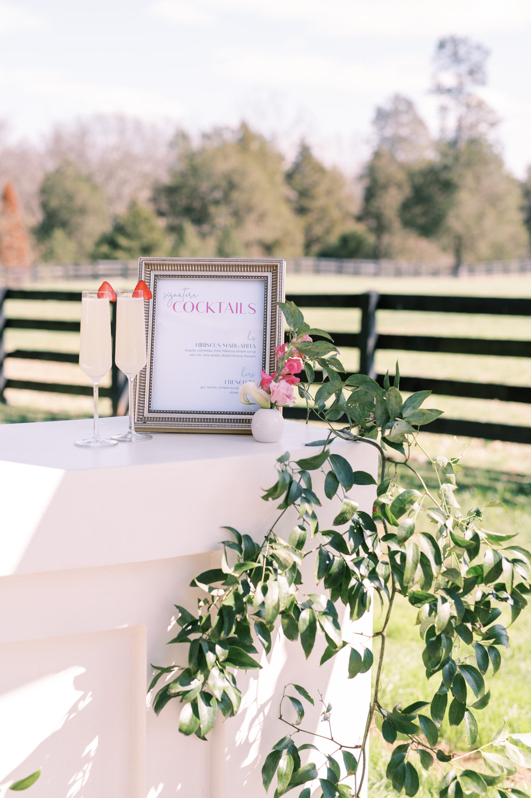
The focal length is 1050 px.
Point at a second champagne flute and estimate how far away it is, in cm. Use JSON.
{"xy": [130, 349], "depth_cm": 163.8}
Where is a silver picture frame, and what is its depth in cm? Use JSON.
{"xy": [153, 330], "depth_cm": 174.8}
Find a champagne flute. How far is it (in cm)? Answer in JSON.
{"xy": [96, 353], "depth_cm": 161.6}
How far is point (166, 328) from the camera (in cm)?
175.1
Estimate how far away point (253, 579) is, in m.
1.509
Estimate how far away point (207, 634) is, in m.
1.526
